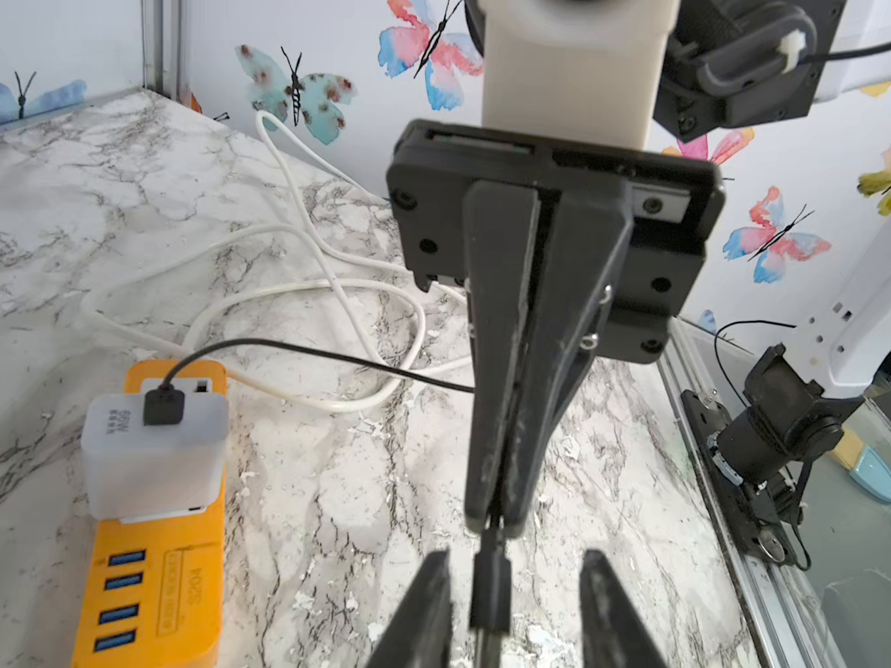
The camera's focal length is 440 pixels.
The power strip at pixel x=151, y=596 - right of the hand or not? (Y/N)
N
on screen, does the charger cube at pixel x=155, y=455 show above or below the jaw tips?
above
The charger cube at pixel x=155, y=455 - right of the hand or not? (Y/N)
N
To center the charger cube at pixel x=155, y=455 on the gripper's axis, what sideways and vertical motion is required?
151 mm left; 47 mm down
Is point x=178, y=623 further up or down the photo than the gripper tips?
down
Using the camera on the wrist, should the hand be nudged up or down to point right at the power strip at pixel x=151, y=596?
down
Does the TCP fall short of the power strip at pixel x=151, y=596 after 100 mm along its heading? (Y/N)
N
